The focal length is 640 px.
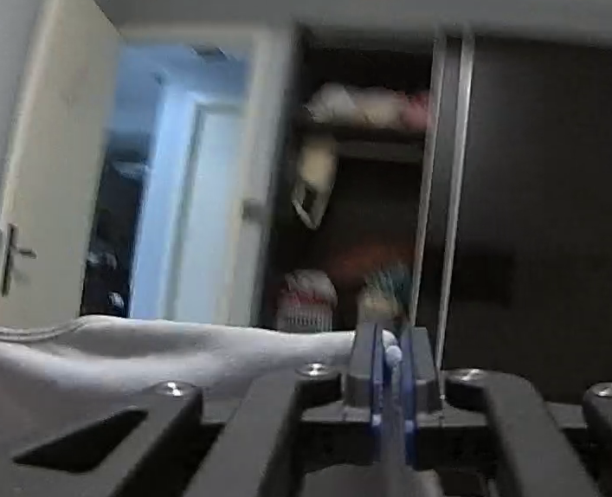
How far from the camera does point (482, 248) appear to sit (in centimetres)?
259.4

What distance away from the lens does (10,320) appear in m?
2.404

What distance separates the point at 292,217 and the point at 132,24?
1.224 meters

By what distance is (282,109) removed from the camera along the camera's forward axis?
290.2cm

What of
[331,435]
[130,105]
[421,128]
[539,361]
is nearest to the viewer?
[331,435]

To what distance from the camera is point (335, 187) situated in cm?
316.1

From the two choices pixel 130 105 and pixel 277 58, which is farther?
pixel 130 105

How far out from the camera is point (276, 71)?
9.346 feet

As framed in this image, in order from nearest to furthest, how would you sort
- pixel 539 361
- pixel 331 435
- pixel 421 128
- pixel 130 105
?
pixel 331 435 → pixel 539 361 → pixel 421 128 → pixel 130 105

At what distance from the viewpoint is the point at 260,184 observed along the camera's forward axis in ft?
9.363

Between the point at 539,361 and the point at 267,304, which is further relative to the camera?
the point at 267,304

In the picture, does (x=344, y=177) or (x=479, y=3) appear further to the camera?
(x=344, y=177)

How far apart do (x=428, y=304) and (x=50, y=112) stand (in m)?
1.742

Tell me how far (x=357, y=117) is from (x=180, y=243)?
151.9 centimetres

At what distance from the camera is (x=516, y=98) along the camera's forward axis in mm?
2657

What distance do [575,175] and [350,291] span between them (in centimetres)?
112.6

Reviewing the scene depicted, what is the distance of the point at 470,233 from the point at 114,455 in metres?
2.635

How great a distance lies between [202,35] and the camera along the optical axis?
9.542 feet

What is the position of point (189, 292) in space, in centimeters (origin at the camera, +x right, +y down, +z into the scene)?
(-69.9, 26.4, 384.4)

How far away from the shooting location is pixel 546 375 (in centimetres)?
245.1

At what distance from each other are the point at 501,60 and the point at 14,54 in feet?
6.800

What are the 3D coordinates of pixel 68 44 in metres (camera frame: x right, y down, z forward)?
(-1.038, -0.841, 2.565)

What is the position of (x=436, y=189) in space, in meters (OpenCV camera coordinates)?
(0.543, -0.246, 2.669)
